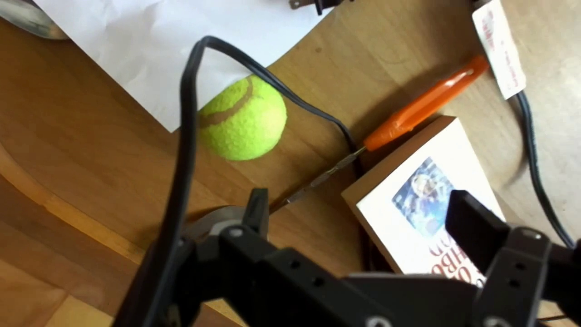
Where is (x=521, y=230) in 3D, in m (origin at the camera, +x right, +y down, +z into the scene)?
(0.080, 0.023, 0.116)

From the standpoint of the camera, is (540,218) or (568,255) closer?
(568,255)

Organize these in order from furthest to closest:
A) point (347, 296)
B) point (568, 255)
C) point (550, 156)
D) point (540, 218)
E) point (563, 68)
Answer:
point (540, 218), point (550, 156), point (563, 68), point (568, 255), point (347, 296)

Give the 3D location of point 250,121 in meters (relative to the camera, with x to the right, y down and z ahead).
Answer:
(-0.027, -0.028, 0.210)

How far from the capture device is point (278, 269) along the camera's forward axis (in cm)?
8.9

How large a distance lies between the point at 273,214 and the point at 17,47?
238 mm

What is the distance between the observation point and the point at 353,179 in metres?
0.295

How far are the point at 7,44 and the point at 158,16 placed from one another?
0.123 meters

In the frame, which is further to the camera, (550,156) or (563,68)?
(550,156)

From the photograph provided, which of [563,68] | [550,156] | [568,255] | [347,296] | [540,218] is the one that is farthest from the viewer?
[540,218]

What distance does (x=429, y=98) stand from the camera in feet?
0.824

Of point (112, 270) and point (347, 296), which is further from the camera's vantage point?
point (112, 270)

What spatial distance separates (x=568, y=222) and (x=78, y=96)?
0.447 m

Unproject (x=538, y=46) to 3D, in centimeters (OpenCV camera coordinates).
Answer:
(18.0, -8.7, 24.5)

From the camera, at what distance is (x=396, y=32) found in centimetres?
24.2

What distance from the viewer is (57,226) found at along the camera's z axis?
29.4cm

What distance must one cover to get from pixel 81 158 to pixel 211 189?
4.47 inches

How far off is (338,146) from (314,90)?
0.053 m

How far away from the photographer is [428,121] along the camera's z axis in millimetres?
271

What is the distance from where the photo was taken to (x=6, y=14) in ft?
0.718

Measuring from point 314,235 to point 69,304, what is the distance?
209 millimetres

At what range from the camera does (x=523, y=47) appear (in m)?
0.246

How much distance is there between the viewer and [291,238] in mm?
326
